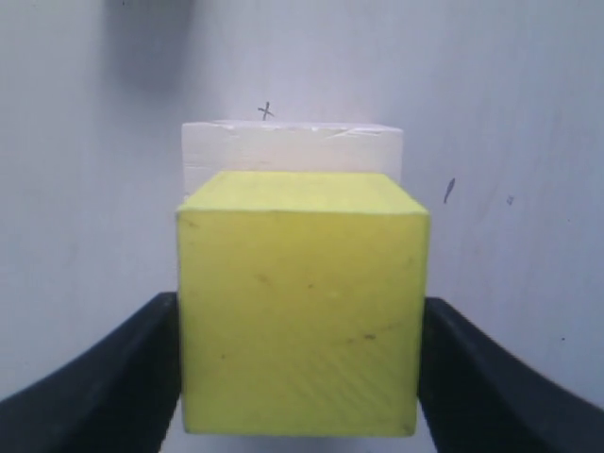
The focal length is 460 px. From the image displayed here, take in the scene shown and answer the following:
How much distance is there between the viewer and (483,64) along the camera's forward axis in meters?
0.236

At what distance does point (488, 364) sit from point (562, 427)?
1.9cm

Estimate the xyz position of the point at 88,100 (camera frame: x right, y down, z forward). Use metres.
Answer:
(-0.111, -0.055, 0.247)

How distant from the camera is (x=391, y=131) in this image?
0.543ft

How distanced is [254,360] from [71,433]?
0.056m

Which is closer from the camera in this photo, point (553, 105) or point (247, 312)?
point (247, 312)

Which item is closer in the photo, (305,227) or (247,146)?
(305,227)

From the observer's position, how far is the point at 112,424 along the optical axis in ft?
0.249

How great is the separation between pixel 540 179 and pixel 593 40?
72 mm

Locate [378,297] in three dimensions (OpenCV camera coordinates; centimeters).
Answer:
(1.9, 2.2, 11.2)

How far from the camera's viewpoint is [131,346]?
0.288ft

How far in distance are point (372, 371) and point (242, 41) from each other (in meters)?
0.182

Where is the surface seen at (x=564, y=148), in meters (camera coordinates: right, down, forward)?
(0.137, -0.029, 0.242)

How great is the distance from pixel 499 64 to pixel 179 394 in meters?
0.213

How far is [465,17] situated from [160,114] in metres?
0.163

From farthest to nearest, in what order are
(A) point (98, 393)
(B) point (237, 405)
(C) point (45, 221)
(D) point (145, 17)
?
1. (C) point (45, 221)
2. (D) point (145, 17)
3. (B) point (237, 405)
4. (A) point (98, 393)

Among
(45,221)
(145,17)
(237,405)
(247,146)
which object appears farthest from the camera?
(45,221)

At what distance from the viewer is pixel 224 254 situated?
0.359 ft

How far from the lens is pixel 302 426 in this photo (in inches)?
4.59

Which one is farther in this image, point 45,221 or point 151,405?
point 45,221

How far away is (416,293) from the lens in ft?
0.366

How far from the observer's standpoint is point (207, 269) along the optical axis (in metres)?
0.110

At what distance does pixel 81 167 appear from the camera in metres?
0.253
